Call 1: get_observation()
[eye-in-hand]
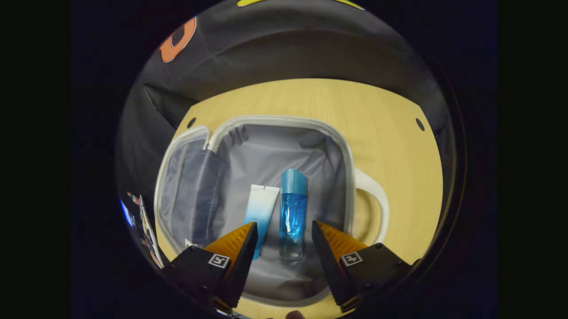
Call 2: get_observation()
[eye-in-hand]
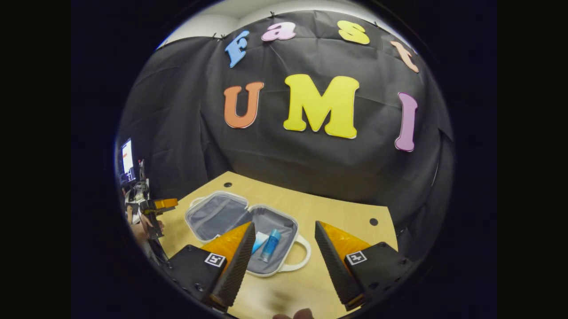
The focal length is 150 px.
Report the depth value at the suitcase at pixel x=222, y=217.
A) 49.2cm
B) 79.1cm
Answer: A
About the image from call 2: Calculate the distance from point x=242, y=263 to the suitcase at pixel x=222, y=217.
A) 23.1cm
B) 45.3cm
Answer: B
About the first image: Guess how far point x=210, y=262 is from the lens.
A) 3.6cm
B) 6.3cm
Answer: B
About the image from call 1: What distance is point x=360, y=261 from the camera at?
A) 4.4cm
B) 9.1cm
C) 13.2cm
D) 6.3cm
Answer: D
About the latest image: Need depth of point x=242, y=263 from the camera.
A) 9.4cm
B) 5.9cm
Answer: A
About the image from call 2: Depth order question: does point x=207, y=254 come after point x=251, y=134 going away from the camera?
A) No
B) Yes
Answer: A
